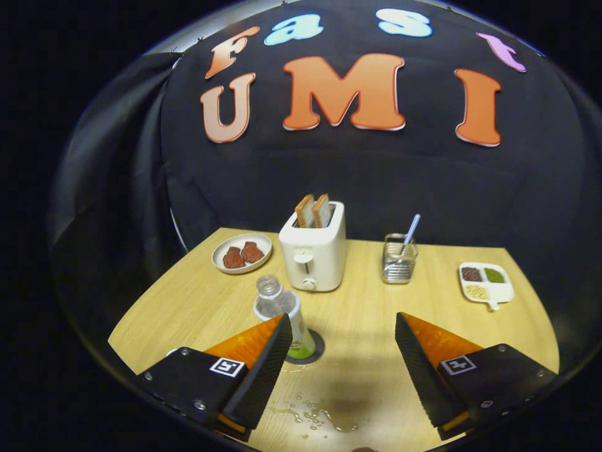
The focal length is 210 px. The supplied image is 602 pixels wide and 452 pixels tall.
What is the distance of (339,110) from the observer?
0.494 m

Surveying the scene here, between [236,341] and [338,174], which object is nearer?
[236,341]

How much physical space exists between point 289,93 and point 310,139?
199 millimetres

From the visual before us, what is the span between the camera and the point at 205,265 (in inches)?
25.26

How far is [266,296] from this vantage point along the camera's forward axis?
0.213 meters

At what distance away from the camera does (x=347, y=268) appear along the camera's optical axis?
1.747ft

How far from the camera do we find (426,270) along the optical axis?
45.6 centimetres

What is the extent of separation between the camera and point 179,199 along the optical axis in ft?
3.364

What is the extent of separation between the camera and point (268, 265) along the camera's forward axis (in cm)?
59.8

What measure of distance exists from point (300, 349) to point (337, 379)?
0.312 ft

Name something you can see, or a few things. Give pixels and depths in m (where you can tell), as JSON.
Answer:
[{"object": "dark coaster", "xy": [316, 353], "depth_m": 0.308}, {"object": "toaster", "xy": [313, 251], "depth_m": 0.400}, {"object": "divided dish", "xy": [486, 282], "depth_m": 0.331}, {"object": "wire holder", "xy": [399, 260]}, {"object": "bottle", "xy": [271, 290], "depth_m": 0.214}, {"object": "table", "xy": [364, 314], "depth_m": 0.378}]

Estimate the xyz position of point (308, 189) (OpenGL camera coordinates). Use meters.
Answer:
(0.021, 0.136, -0.669)

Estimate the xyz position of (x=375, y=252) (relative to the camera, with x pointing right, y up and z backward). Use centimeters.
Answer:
(22.1, -8.9, -57.6)

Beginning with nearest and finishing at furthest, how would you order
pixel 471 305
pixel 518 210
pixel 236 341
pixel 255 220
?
pixel 236 341
pixel 471 305
pixel 518 210
pixel 255 220

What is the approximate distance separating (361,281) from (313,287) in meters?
0.124

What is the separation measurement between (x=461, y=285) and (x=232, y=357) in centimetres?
52.4

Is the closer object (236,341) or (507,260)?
(236,341)

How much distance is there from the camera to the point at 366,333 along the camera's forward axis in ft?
1.093
